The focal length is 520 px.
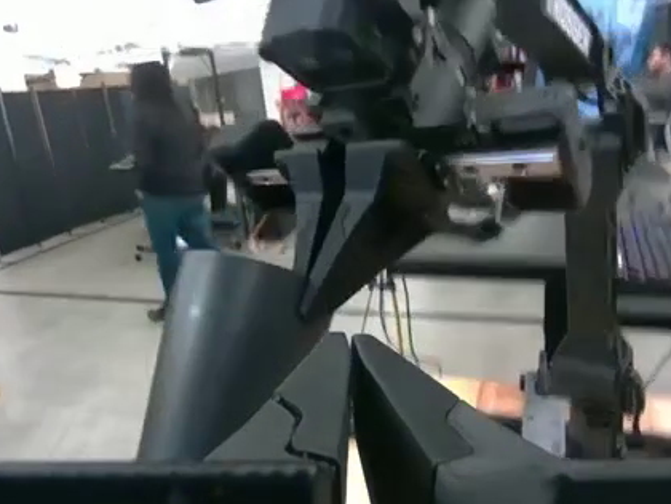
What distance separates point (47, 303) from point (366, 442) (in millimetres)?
4246

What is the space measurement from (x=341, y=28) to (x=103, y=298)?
13.011 feet

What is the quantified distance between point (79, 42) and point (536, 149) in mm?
5556

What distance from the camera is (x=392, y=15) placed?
0.691ft

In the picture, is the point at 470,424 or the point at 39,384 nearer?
the point at 470,424

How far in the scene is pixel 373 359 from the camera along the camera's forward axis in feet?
0.301

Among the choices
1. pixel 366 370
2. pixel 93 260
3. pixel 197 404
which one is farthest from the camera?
pixel 93 260

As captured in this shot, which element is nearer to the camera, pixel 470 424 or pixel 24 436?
pixel 470 424

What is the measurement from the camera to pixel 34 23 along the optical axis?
15.014 ft

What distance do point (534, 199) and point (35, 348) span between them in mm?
3469

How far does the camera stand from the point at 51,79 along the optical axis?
15.535 ft

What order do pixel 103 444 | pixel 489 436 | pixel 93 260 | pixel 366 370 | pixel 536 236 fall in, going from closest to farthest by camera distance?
1. pixel 489 436
2. pixel 366 370
3. pixel 536 236
4. pixel 103 444
5. pixel 93 260

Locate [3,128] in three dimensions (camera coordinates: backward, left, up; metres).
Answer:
(-4.519, 3.023, 1.122)

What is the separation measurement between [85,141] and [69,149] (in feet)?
0.580

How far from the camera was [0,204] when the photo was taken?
4588mm

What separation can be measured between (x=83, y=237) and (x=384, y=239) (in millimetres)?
5752

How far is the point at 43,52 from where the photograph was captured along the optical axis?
15.266 feet

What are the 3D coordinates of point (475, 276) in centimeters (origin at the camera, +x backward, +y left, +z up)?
(-98.0, -25.8, -4.5)

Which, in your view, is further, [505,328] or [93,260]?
[93,260]

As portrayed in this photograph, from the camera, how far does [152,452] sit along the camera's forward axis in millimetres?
204

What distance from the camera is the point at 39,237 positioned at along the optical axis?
484.1 cm

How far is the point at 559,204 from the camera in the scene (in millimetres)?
226

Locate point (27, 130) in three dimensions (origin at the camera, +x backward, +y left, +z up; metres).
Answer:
(-4.646, 2.871, 1.134)
